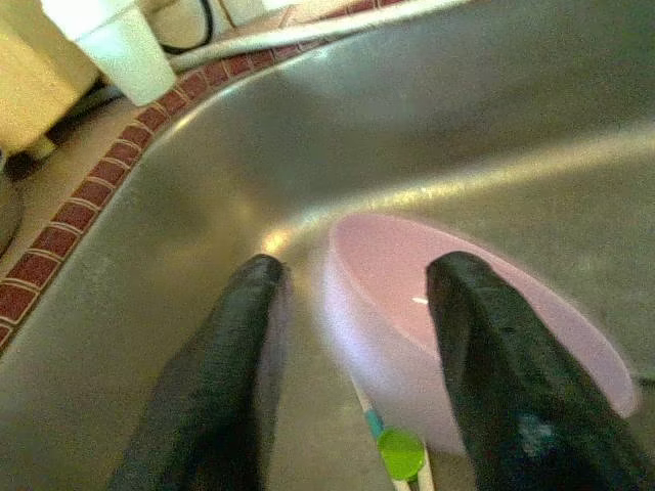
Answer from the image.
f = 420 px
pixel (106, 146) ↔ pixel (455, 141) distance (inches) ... 9
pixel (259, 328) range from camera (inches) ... 3
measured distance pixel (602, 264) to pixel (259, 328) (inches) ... 10
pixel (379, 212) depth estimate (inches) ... 13
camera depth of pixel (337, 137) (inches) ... 12
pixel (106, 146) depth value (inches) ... 10
